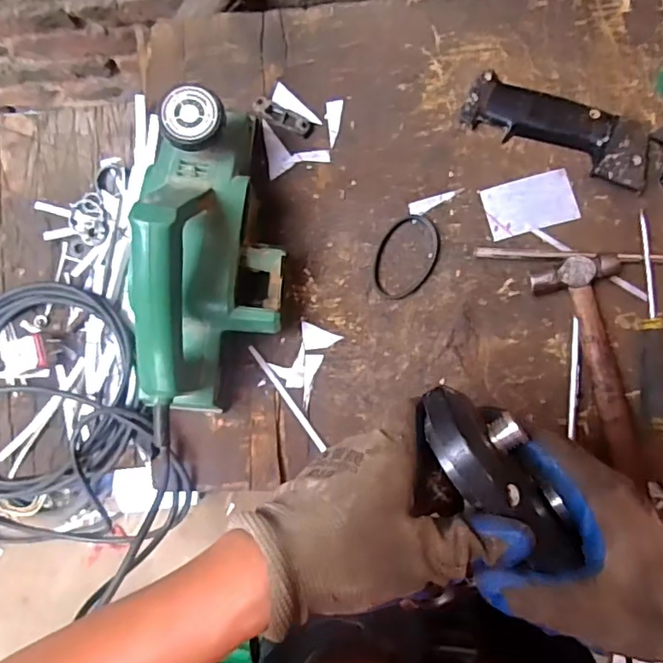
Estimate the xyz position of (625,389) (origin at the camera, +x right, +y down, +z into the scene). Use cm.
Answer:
(26.5, 5.2, 49.7)

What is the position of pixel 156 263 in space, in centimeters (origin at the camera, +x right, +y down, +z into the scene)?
(-12.2, -4.7, 38.1)

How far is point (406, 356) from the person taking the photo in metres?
0.515

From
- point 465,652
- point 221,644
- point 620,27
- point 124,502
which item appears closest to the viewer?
point 221,644

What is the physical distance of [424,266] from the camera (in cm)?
51.8

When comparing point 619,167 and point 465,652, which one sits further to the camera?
point 619,167

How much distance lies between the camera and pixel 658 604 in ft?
0.866

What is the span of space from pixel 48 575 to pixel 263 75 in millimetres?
1345

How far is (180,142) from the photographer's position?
440 millimetres

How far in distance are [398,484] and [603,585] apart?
11.0 centimetres

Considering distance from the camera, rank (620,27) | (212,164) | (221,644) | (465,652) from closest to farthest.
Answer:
(221,644)
(465,652)
(212,164)
(620,27)

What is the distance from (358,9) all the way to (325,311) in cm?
30.8

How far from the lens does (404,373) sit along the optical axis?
515 mm

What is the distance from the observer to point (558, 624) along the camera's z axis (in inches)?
10.61

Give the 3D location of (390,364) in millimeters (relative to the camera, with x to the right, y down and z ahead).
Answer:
(56, 31, 520)

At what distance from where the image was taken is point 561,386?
1.632 ft

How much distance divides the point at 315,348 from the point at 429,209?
172 mm

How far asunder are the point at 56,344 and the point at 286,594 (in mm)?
391

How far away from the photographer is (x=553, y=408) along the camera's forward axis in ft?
1.630

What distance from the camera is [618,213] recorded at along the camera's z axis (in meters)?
0.509

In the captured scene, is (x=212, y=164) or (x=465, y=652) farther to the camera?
(x=212, y=164)

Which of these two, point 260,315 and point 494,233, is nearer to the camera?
point 260,315

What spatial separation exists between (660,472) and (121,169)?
1.905 ft
